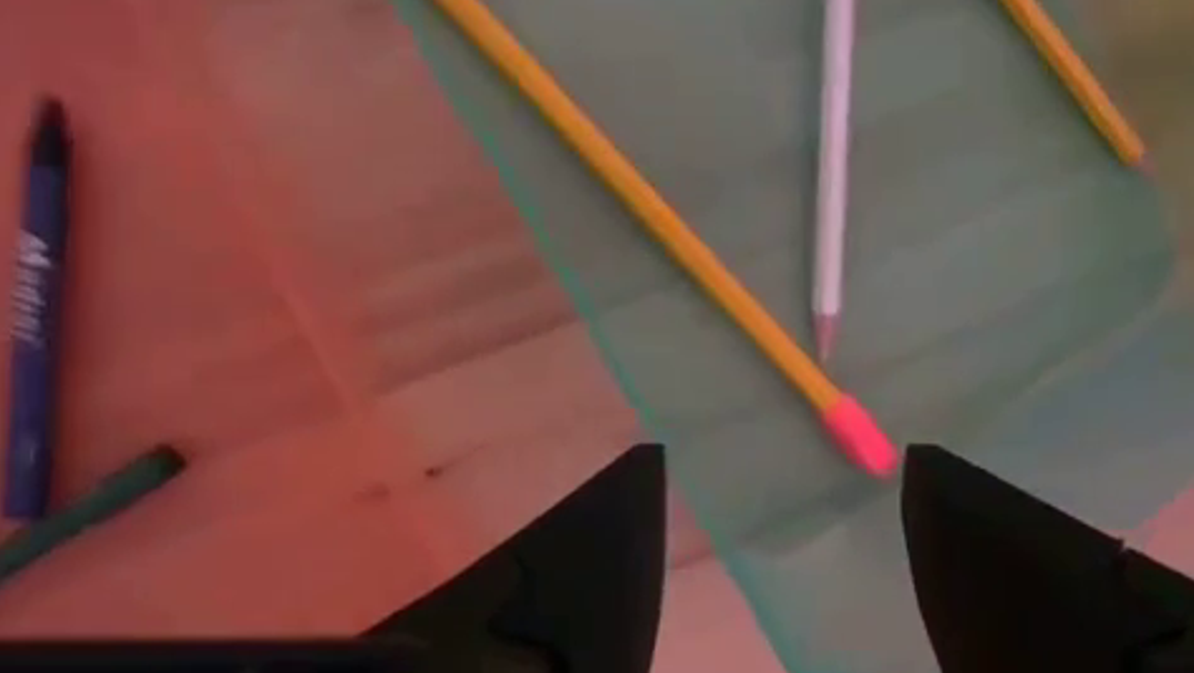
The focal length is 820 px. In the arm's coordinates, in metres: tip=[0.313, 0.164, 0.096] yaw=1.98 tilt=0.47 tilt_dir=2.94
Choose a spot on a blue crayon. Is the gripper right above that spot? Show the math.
Blue crayon: at (41, 240)
Spot straight below the gripper: (651, 434)
Gap right in the image ≈ -0.130 m
Gap up in the image ≈ 0.044 m
Image right, in the arm's axes = (cos(yaw), sin(yaw)) = (cos(1.98), sin(1.98)) = (-0.398, 0.917)
Image up, in the arm's axes = (-sin(yaw), cos(yaw)) = (-0.917, -0.398)
Move = gap right * image right + gap up * image up = -0.130 * (-0.398, 0.917) + 0.044 * (-0.917, -0.398) = (0.011, -0.137) m
Goal = tip + move = (0.313, 0.164) + (0.011, -0.137) = (0.324, 0.027) m
Distance to move = sqrt(0.011^2 + (-0.137)^2) = 0.137 m
Lined up (within 0.02 m)? 0.137 >= 0.02, so no
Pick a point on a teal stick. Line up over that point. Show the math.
Teal stick: at (152, 467)
Spot straight below the gripper: (651, 434)
Gap right in the image ≈ -0.110 m
Gap up in the image ≈ -0.005 m
Image right, in the arm's axes = (cos(yaw), sin(yaw)) = (cos(1.98), sin(1.98)) = (-0.398, 0.917)
Image up, in the arm's axes = (-sin(yaw), cos(yaw)) = (-0.917, -0.398)
Move = gap right * image right + gap up * image up = -0.110 * (-0.398, 0.917) + (-0.005) * (-0.917, -0.398) = (0.048, -0.099) m
Goal = tip + move = (0.313, 0.164) + (0.048, -0.099) = (0.361, 0.065) m
Distance to move = sqrt(0.048^2 + (-0.099)^2) = 0.110 m
Already lined up (within 0.02 m)? 0.110 >= 0.02, so no
